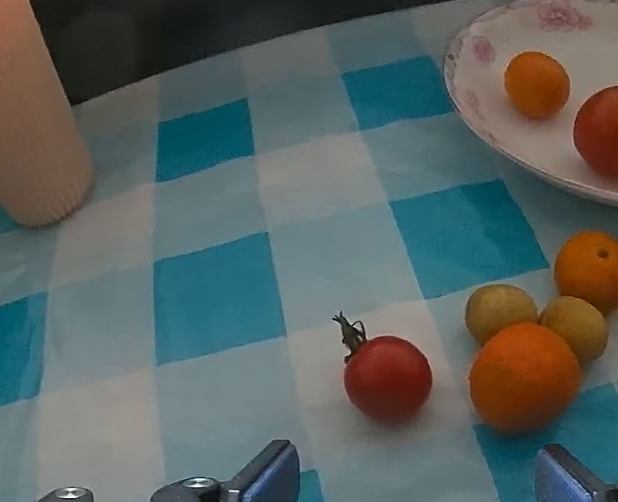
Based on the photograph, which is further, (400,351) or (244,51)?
(244,51)

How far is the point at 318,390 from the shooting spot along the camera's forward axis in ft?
0.70

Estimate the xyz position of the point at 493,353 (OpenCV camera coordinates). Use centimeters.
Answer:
(5.7, 3.2, 17.4)

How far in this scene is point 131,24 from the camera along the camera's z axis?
344 millimetres

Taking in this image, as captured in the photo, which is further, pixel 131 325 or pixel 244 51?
pixel 244 51

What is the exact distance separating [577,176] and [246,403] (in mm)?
173

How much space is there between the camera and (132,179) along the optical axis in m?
0.31

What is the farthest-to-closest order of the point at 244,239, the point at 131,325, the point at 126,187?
the point at 126,187, the point at 244,239, the point at 131,325

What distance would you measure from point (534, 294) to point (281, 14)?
245mm

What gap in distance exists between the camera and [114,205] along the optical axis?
30.1 cm

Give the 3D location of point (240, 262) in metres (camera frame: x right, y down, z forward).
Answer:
(-0.031, 0.005, 0.259)

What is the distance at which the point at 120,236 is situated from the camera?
285mm

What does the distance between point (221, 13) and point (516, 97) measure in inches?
7.56

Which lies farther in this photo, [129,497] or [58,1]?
[58,1]

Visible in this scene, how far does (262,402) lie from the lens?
8.37 inches

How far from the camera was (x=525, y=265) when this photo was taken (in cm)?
23.1

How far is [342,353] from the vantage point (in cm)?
22.1

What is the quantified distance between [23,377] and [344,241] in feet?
0.52

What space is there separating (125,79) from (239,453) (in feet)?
0.90

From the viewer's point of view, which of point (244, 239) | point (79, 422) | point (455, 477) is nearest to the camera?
point (455, 477)

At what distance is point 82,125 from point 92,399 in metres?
0.20

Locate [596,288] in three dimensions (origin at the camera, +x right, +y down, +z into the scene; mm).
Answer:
(104, 12, 196)

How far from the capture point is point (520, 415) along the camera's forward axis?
171 mm
